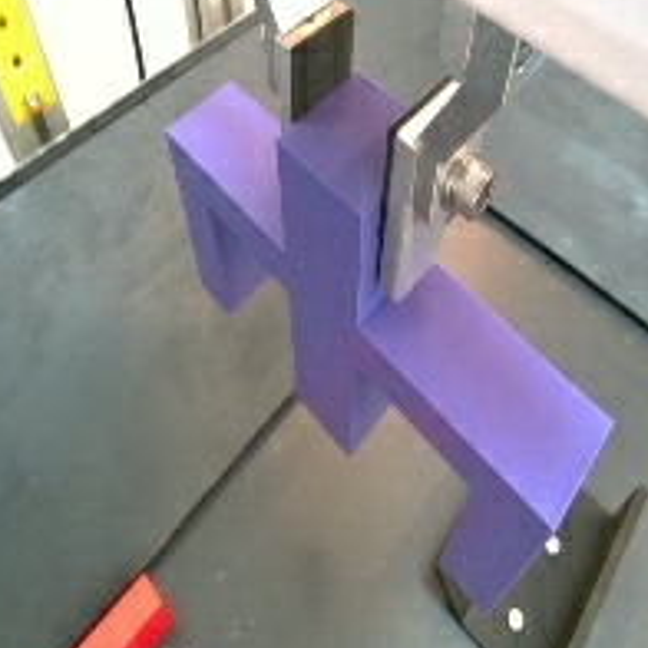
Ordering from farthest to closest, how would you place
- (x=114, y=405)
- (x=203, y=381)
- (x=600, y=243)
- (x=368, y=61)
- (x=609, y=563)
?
(x=600, y=243) → (x=368, y=61) → (x=203, y=381) → (x=114, y=405) → (x=609, y=563)

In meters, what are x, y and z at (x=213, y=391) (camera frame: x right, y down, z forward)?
(-0.082, 0.037, 0.384)

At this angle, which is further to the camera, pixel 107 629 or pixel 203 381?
pixel 203 381

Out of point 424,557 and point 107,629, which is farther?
point 424,557

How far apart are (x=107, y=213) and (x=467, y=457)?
0.946 feet

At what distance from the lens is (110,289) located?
13.77 inches

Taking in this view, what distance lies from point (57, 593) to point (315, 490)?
17.8 centimetres

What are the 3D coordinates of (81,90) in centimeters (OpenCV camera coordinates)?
(-18.2, -13.1, 38.4)

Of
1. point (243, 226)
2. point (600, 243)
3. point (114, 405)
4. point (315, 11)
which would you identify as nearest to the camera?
point (315, 11)

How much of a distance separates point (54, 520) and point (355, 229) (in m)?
0.28

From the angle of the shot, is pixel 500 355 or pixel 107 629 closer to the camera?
pixel 500 355

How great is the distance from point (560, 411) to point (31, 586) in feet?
1.05

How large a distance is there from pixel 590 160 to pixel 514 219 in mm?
77

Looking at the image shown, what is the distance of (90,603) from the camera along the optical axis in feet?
1.10

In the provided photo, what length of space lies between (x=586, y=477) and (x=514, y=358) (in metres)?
0.29

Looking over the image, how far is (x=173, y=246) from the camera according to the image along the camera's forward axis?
1.221 feet

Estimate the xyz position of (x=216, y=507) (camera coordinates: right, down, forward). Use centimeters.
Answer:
(-7.9, 10.2, 38.3)

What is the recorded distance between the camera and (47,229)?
0.33 m

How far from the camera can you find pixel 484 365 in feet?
0.51

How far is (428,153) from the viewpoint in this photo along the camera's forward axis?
0.12 metres

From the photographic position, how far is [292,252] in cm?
17.3

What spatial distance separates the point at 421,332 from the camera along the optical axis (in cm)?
16.2

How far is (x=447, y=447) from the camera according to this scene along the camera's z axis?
0.16 meters
